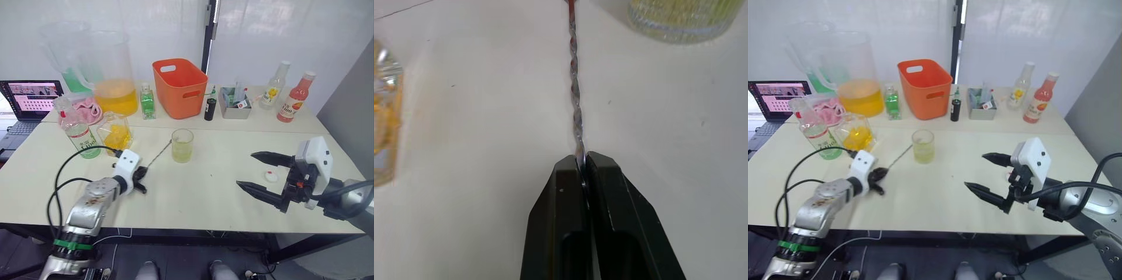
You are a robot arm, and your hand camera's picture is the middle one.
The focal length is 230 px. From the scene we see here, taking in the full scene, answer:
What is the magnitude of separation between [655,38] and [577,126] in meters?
0.09

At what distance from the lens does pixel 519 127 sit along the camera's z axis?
4.74 inches

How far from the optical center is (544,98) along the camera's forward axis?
0.13 m

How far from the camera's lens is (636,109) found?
0.12 meters

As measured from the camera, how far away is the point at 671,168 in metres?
0.10

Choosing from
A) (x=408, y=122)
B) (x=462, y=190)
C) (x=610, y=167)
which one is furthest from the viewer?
(x=408, y=122)

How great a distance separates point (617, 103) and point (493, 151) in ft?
0.22

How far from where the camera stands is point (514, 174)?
4.14 inches

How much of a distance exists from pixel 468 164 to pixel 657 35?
0.14m

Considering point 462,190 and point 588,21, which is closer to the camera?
point 462,190

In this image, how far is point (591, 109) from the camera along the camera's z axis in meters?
0.12

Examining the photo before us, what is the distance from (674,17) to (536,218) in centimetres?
13.7

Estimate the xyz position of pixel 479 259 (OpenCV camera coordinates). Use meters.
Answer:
(-0.031, 0.045, 0.087)

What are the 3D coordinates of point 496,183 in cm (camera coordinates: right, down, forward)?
(-2.9, 2.0, 10.4)

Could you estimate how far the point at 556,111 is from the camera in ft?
0.40

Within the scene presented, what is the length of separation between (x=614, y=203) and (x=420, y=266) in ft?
0.26

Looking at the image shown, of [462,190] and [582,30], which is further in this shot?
[582,30]

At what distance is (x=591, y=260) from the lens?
0.07 meters

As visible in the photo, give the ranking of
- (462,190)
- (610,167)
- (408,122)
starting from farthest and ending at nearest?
1. (408,122)
2. (462,190)
3. (610,167)

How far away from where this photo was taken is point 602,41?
152 mm

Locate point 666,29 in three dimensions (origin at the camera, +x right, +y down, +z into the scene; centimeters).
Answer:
(6.5, -6.8, 14.0)

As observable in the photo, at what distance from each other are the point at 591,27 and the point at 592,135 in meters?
0.09

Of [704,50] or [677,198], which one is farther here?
[704,50]
